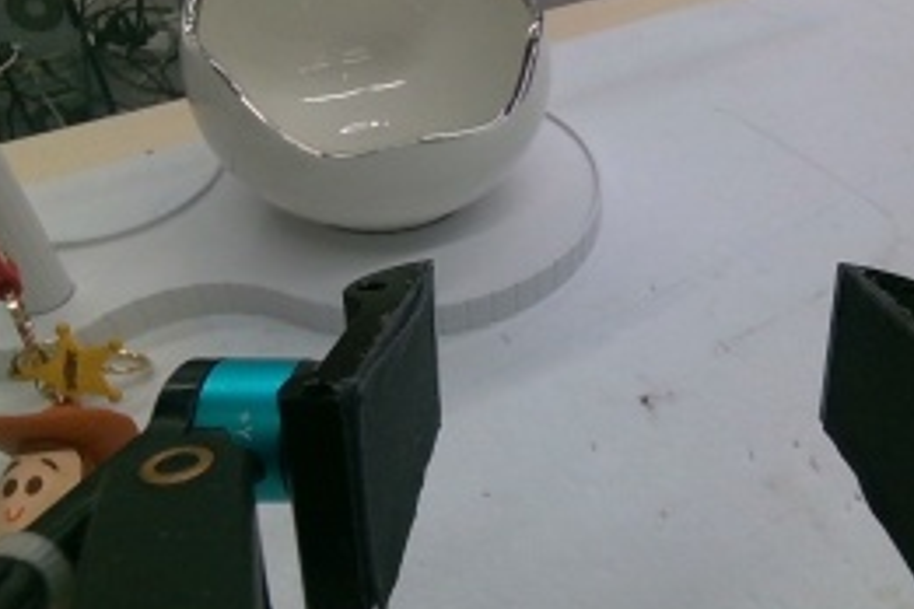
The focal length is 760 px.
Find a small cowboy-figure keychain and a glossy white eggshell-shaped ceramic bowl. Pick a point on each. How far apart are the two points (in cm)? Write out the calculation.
Small cowboy-figure keychain: pixel (36, 470), depth ~ 20.7 cm
Glossy white eggshell-shaped ceramic bowl: pixel (362, 75), depth ~ 32.9 cm
Gap across the image ~ 15.3 cm
Depth gap = 32.9 - 20.7 = 12.2 cm
Straight-line distance = sqrt(gap across the image**2 + depth gap**2) = sqrt(15.3**2 + 12.2**2) = 19.6 cm
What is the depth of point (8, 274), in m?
0.221
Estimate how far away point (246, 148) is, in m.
0.255
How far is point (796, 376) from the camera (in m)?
0.277
